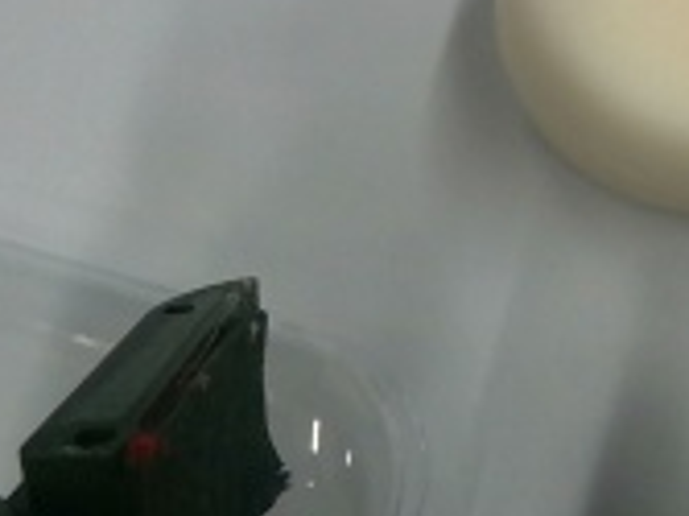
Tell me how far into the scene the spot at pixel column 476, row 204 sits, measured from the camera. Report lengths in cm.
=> From the viewpoint of this photo, the spot at pixel column 476, row 204 is 15.4 centimetres away.
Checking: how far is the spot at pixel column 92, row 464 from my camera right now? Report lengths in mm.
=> Seen from the camera, the spot at pixel column 92, row 464 lies at a depth of 70 millimetres.
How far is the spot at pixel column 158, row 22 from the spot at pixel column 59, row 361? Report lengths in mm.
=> A straight line from the spot at pixel column 158, row 22 to the spot at pixel column 59, row 361 would be 65 millimetres long.
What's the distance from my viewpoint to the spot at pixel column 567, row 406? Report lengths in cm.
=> Looking through the camera, the spot at pixel column 567, row 406 is about 14.3 centimetres away.
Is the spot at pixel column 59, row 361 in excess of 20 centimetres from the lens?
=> no
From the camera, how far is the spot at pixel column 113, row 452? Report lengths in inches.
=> The spot at pixel column 113, row 452 has a depth from the camera of 2.8 inches.
